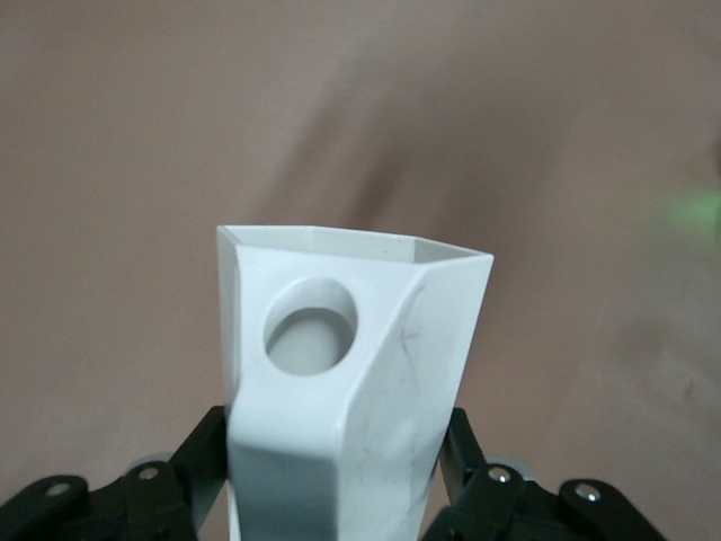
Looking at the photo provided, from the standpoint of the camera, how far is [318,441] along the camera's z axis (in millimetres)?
111

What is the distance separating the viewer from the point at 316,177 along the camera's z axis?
1.709ft

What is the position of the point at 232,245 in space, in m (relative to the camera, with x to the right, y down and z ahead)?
(-0.037, -0.009, 0.124)

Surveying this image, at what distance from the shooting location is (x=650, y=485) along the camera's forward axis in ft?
1.974

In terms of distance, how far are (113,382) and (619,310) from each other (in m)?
0.644

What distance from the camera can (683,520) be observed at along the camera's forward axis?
0.611 meters

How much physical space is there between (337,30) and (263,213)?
25.0 centimetres

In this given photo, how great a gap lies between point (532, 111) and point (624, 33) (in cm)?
21.3

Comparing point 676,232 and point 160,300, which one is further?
point 676,232

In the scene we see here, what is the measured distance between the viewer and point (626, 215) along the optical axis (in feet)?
2.050

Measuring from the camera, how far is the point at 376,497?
0.442ft

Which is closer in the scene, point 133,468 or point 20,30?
point 133,468

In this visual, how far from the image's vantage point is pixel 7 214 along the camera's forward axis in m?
0.443

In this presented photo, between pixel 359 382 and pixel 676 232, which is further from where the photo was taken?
pixel 676 232

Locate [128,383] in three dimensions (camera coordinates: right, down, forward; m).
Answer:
(-0.249, 0.115, 0.458)

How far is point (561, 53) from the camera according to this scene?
0.618 metres

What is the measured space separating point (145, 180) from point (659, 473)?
0.768 m

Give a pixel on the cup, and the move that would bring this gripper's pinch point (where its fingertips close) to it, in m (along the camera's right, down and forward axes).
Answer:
(337, 371), offset (0.003, -0.037, -0.048)
